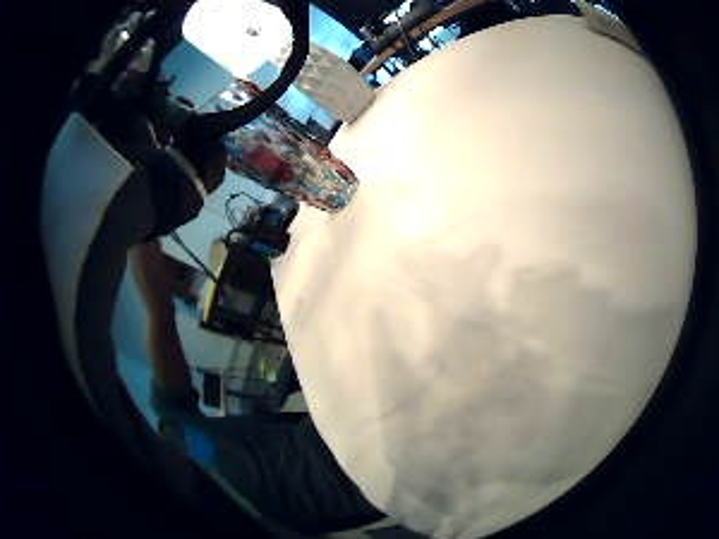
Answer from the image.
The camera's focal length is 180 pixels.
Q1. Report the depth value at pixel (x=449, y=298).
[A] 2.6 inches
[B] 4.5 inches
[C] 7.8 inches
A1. B

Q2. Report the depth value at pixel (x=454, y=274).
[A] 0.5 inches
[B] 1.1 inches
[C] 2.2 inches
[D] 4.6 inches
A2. D

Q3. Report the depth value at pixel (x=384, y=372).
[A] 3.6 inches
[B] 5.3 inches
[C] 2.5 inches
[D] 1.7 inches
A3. B

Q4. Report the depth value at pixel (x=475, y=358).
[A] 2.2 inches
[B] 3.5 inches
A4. B

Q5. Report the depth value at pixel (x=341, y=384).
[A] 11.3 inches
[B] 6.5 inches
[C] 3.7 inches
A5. B

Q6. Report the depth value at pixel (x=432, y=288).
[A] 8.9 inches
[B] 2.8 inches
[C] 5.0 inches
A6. C

